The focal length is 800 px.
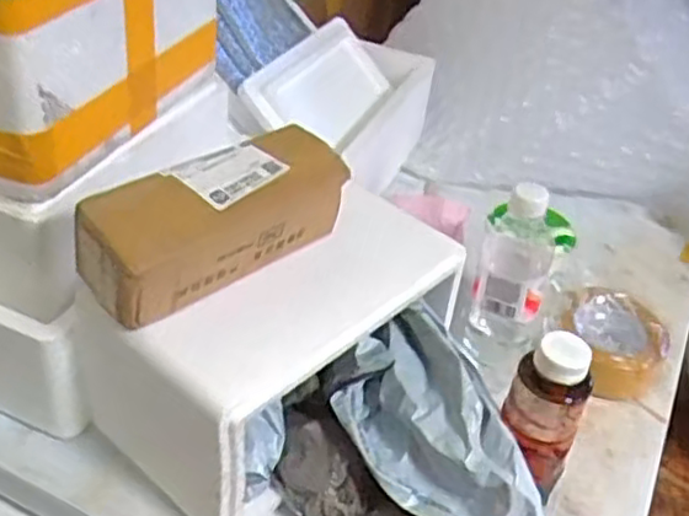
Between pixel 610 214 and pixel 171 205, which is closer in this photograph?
pixel 171 205

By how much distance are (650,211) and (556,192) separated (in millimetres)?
141

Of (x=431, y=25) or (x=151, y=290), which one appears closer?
(x=151, y=290)

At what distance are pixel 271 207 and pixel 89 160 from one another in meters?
0.16

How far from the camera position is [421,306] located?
675 millimetres

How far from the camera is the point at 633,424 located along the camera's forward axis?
0.78 metres

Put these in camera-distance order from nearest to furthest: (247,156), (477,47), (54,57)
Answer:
(54,57)
(247,156)
(477,47)

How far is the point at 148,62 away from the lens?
27.18 inches

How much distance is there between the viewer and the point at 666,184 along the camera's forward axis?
1035 mm

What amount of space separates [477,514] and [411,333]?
156 millimetres

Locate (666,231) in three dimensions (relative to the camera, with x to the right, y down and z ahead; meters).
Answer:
(0.419, -0.034, 1.043)

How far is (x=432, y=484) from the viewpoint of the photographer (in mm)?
642

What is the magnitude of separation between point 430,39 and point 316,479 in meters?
0.63

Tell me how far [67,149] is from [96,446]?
26.3 centimetres

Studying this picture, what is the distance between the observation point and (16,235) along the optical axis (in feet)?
2.03

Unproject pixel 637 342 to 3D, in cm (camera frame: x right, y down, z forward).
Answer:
(30.6, 8.8, 83.7)

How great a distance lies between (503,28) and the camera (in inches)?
39.54

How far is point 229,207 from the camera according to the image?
1.895 ft

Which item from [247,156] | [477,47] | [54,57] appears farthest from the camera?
[477,47]

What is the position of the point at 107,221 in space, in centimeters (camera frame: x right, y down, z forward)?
(-16.6, -2.5, 56.3)

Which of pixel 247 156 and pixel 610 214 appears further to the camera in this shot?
pixel 610 214

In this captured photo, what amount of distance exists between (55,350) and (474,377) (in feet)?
1.11

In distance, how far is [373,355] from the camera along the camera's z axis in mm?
674
